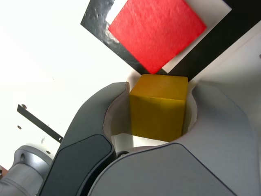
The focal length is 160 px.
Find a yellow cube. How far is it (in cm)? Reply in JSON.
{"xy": [158, 107], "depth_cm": 10.8}
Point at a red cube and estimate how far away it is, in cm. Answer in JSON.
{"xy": [157, 30], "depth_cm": 8.7}
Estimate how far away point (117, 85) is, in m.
0.113
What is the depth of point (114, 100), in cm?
9.6
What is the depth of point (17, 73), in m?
0.206
